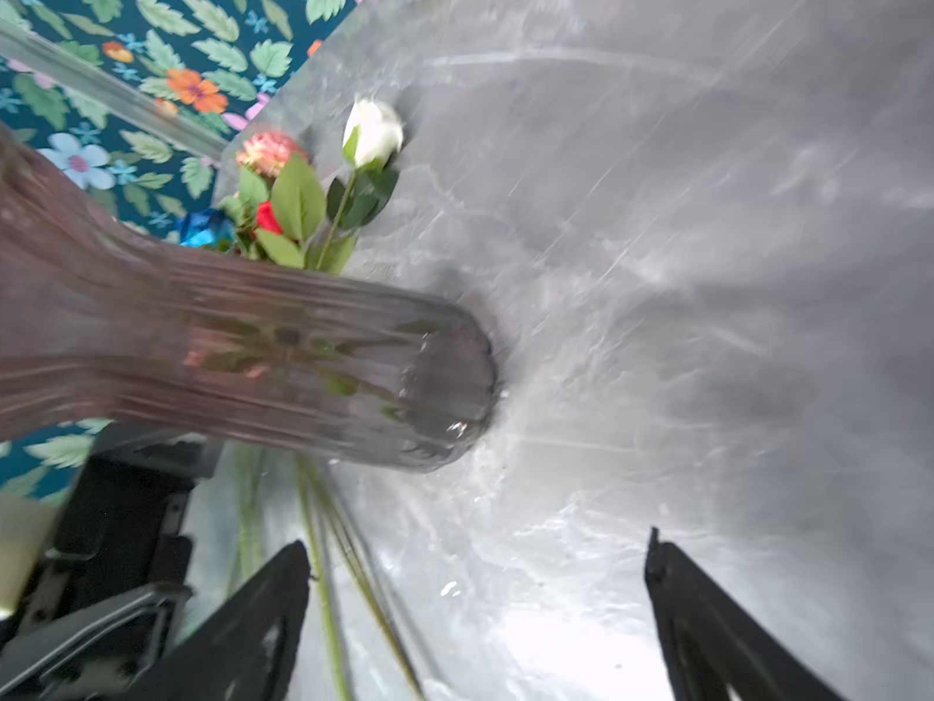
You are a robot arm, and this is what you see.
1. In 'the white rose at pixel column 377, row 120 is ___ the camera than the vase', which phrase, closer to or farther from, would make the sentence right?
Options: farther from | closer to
farther from
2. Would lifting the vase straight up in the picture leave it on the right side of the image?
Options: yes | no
no
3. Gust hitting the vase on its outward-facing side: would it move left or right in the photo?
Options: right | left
right
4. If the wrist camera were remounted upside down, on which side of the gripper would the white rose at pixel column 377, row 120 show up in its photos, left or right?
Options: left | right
right
